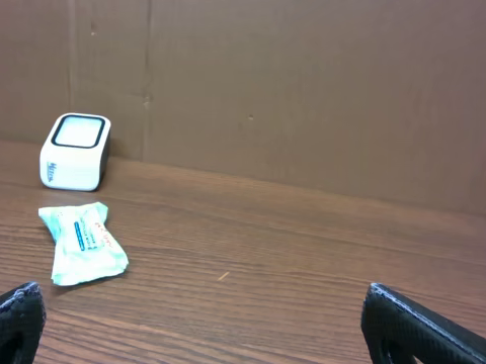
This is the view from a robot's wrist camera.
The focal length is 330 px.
<question>How far does the TCP still need to travel forward to reach the level of the teal packet?
[A] 12.5 cm
[B] 19.9 cm</question>
<answer>B</answer>
<question>how far sideways is the teal packet from the tool tip
[A] 11.5 cm to the left
[B] 11.5 cm to the right</question>
<answer>A</answer>
